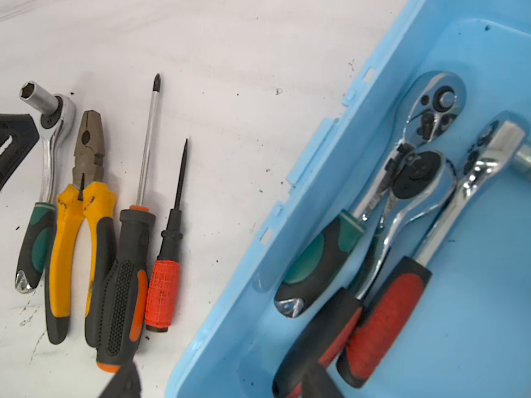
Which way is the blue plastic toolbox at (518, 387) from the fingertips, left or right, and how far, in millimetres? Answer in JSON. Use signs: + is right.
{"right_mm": 143}
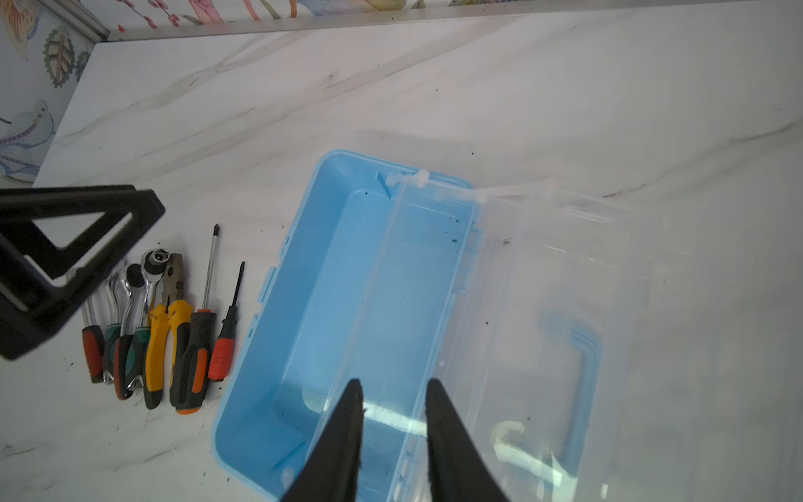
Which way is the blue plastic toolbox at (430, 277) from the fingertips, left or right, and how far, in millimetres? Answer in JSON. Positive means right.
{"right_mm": 44}
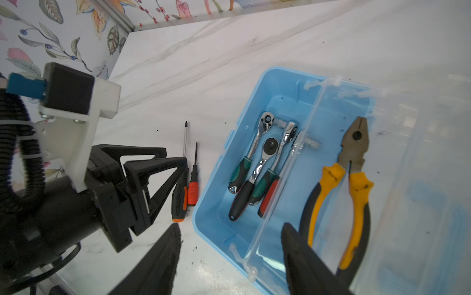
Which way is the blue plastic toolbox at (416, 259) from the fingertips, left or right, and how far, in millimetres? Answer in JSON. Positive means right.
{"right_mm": 228}
